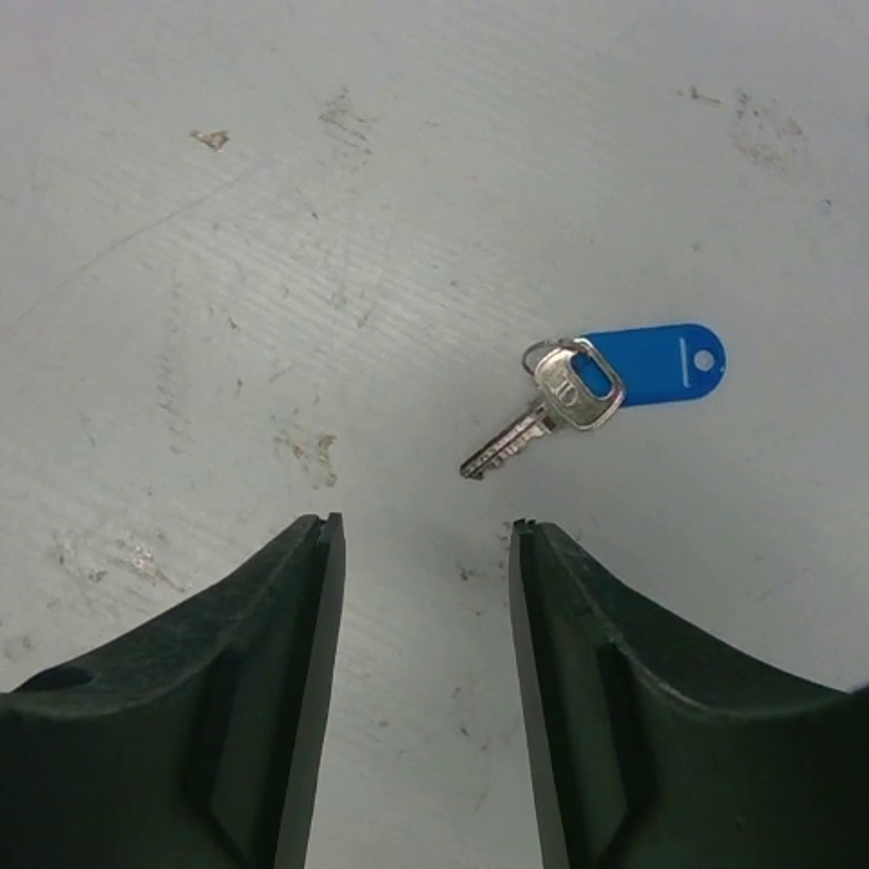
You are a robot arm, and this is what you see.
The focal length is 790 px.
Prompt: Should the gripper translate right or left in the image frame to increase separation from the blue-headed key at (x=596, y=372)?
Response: left

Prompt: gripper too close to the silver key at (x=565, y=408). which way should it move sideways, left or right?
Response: left

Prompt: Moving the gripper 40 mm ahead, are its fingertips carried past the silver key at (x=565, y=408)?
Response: no

